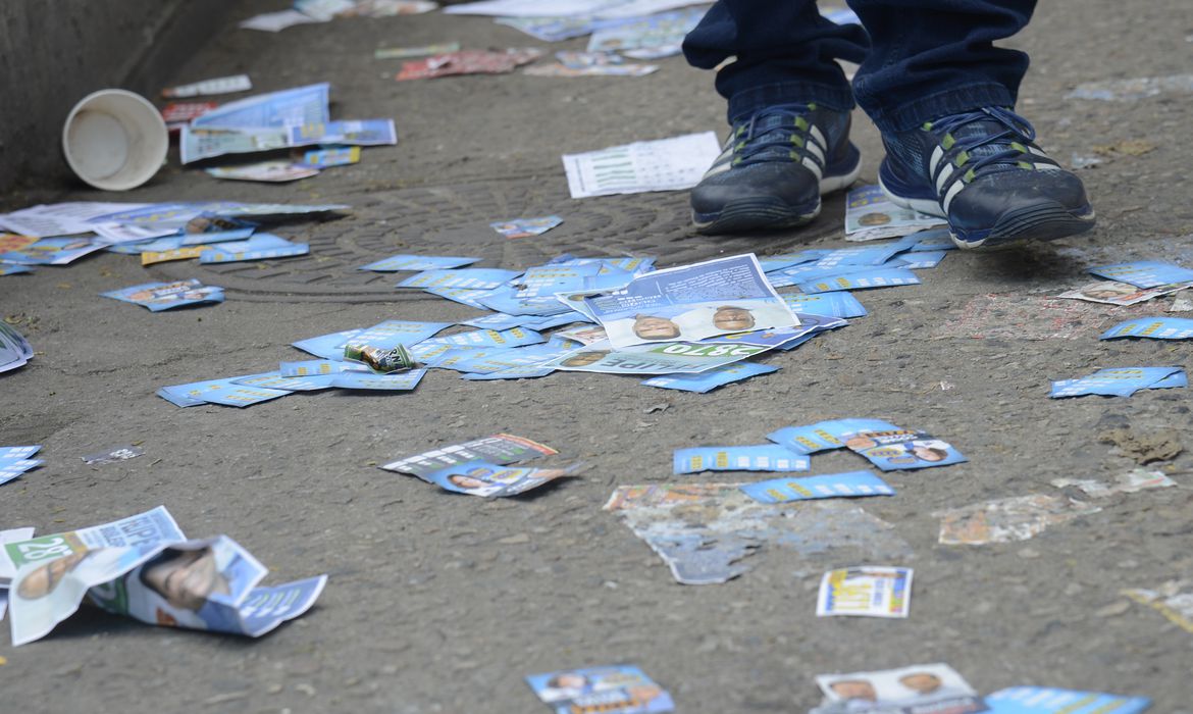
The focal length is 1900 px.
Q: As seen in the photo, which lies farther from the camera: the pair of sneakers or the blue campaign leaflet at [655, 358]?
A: pair of sneakers
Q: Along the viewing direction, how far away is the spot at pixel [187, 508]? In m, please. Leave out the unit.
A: 1.67
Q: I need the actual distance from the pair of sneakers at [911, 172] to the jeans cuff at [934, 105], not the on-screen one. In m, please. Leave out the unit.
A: 0.11
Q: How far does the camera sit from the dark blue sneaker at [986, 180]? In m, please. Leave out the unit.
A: 2.00
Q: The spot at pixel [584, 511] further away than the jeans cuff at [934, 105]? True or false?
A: False.
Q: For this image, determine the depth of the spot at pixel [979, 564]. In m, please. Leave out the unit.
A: 1.49
